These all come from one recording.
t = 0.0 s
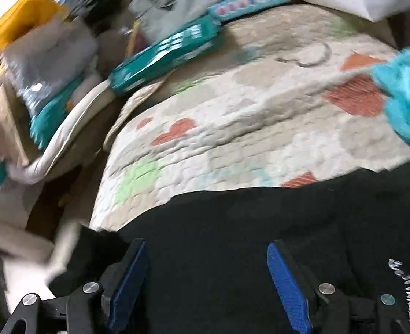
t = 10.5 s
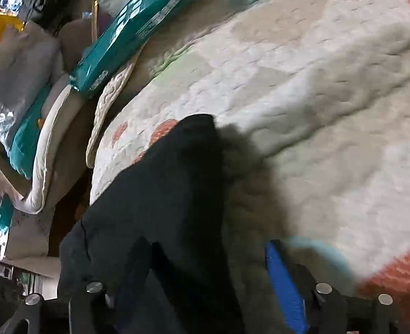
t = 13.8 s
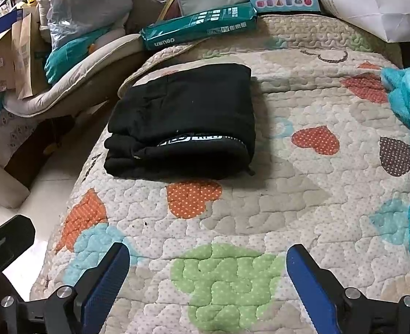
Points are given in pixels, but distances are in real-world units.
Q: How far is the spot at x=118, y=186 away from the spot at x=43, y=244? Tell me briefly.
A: Looks like 71.0 cm.
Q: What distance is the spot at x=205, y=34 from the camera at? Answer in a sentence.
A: I'd say 53.0 cm.
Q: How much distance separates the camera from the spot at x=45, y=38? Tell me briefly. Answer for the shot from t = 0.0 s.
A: Maybe 59.5 cm.
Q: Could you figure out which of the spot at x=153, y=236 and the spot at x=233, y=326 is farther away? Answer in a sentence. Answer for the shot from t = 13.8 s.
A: The spot at x=153, y=236, it's more distant.
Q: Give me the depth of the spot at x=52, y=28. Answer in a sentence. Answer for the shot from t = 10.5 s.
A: It's 57.2 cm away.
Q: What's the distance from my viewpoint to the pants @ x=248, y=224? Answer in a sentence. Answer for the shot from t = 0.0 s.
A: I'd estimate 21.5 cm.
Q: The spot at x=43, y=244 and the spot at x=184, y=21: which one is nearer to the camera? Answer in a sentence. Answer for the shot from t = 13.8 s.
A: It looks like the spot at x=184, y=21 is nearer.
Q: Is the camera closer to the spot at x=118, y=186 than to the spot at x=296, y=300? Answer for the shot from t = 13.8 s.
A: No.
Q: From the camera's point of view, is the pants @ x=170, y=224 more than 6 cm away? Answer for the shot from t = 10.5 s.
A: Yes.
